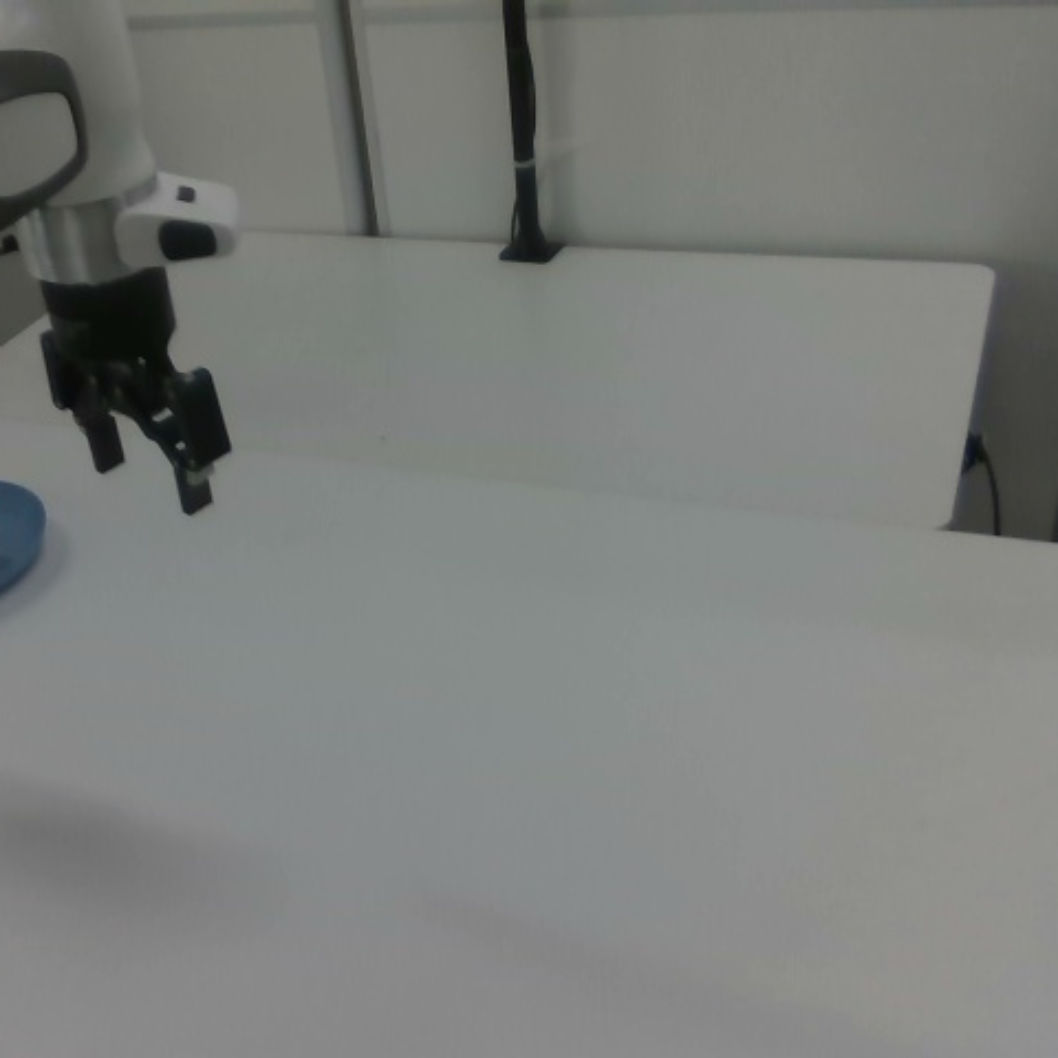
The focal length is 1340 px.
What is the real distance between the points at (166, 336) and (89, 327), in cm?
4.9
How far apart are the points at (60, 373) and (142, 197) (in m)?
0.17
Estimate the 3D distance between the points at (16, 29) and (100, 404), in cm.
26.8
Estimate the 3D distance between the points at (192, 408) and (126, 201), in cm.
12.8
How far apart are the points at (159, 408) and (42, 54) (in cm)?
23.3
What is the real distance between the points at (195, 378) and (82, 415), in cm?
12.3
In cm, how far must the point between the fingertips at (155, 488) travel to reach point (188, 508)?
5.1
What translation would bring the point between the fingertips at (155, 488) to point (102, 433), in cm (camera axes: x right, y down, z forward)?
-3.7, -3.8, 0.7
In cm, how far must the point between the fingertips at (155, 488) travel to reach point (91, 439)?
5.5
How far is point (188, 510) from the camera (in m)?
0.86
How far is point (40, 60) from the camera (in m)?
0.68
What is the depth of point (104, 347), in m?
0.80
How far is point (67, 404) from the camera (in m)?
0.90
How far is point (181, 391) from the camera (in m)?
0.80
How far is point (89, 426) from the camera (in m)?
0.90
